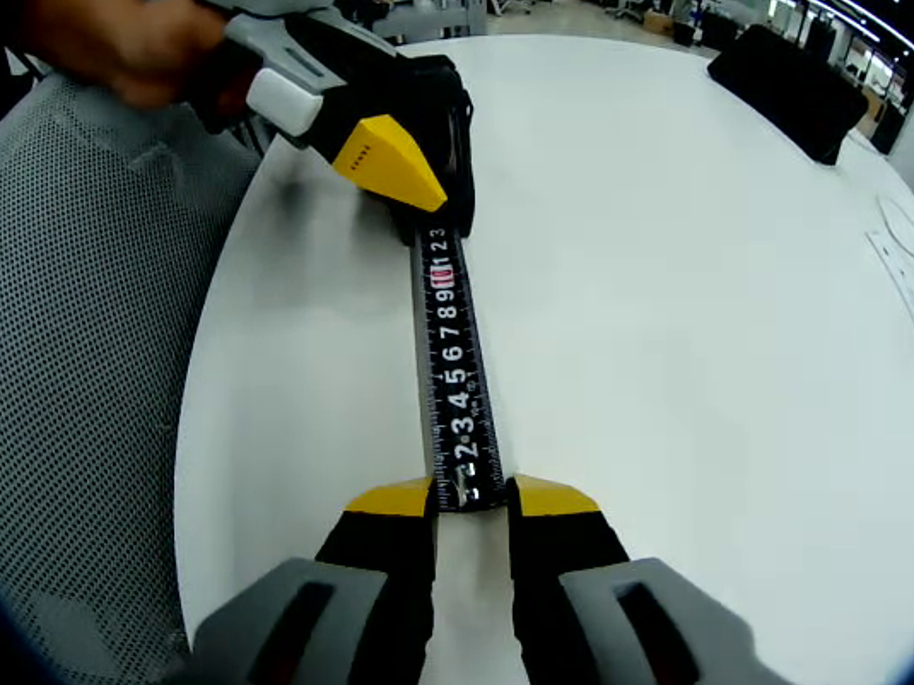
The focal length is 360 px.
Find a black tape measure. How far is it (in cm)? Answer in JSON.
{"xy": [468, 474], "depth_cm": 11.6}
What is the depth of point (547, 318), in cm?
16.2
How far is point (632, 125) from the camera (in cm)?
25.8
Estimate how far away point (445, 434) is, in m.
0.125
